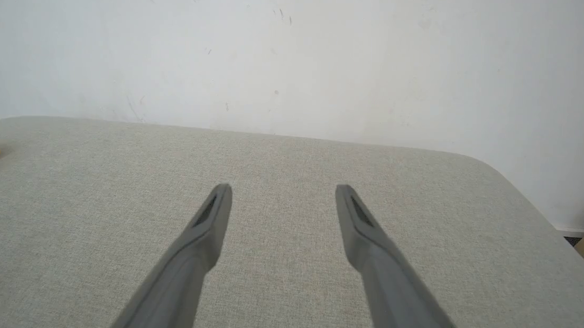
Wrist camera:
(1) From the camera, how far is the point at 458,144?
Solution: 635 mm
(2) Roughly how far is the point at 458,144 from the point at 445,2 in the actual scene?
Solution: 321 mm
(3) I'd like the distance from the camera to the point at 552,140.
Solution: 604 mm
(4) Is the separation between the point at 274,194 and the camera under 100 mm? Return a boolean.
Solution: false
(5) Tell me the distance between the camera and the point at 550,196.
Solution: 689 mm
